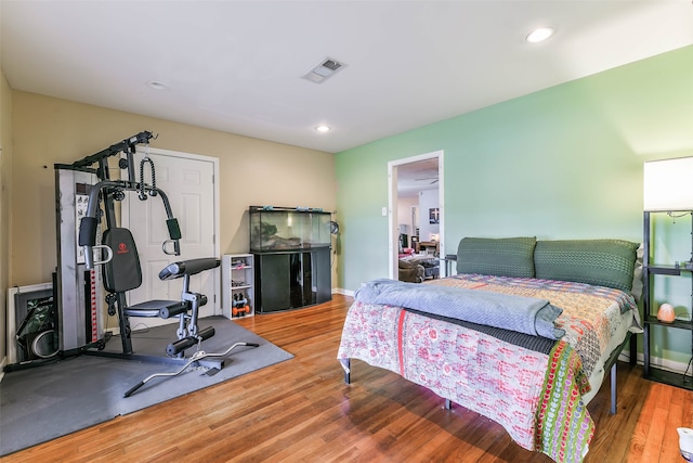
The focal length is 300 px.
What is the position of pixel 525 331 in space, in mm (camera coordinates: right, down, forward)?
(825, 459, 1372)

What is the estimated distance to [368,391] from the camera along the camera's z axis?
7.04ft

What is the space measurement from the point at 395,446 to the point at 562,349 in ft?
3.21

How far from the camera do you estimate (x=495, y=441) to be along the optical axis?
1625 mm

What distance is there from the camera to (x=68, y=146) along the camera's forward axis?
10.4 ft

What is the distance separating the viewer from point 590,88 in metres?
2.77

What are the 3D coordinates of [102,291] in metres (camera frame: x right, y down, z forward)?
(-2.70, 0.66, 3.30)

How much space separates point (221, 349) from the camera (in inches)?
115

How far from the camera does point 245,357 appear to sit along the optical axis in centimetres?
274

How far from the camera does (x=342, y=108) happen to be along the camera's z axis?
3.49m

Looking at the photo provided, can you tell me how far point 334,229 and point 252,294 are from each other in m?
1.81

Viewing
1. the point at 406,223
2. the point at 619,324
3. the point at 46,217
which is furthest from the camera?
the point at 406,223

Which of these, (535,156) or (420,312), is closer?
(420,312)

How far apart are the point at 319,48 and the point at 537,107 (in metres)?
2.34

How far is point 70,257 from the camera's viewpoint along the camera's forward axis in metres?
2.79

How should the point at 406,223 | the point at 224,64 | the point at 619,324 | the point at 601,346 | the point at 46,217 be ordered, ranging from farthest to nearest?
1. the point at 406,223
2. the point at 46,217
3. the point at 224,64
4. the point at 619,324
5. the point at 601,346

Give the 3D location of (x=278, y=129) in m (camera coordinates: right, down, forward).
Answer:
(-0.95, -1.43, 4.20)

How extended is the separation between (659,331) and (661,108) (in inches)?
72.2

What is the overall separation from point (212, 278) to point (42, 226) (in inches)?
71.4

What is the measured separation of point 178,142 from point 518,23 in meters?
3.87

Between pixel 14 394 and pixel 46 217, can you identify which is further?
pixel 46 217

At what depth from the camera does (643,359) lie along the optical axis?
7.95 feet
